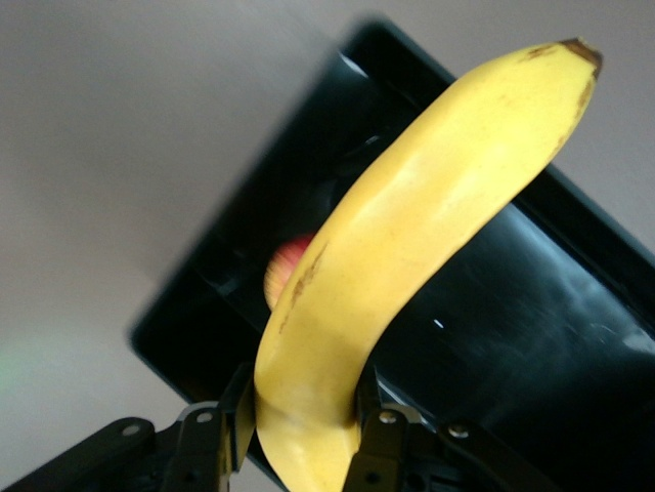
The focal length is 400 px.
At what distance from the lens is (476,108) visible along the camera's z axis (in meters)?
0.113

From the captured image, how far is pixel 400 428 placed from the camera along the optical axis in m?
0.113

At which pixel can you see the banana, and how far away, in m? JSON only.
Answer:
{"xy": [409, 257], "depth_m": 0.122}

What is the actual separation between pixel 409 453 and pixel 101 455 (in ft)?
0.259

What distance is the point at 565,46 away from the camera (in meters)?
0.112

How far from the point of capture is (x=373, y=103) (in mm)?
279

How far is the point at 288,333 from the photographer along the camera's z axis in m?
0.132

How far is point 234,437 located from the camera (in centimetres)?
12.3

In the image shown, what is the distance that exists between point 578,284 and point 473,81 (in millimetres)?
215

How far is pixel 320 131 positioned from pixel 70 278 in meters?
0.280

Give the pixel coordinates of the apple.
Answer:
[288, 270]

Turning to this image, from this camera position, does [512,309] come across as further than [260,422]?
Yes

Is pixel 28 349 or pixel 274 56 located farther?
pixel 28 349

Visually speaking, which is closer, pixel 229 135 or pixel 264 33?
pixel 264 33

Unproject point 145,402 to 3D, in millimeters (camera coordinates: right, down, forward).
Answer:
(-182, 149, 387)

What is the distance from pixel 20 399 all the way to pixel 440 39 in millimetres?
532

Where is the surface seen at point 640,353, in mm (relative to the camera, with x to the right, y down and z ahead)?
(215, 71, 273)

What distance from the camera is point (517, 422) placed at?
0.303m

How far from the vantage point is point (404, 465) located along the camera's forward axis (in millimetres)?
93
